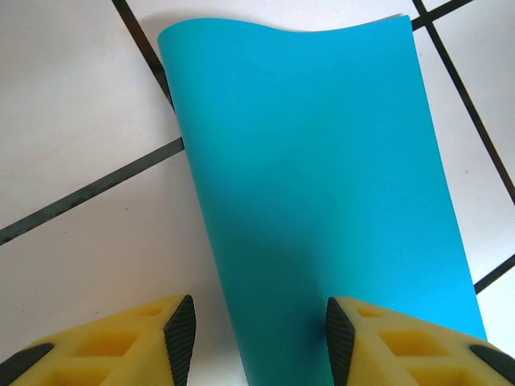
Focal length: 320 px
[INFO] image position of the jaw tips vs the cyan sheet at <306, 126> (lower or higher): lower
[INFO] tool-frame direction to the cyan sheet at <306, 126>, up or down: up
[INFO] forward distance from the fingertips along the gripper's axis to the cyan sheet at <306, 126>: 3.5 centimeters
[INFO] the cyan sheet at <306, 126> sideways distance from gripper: right by 1.5 centimeters
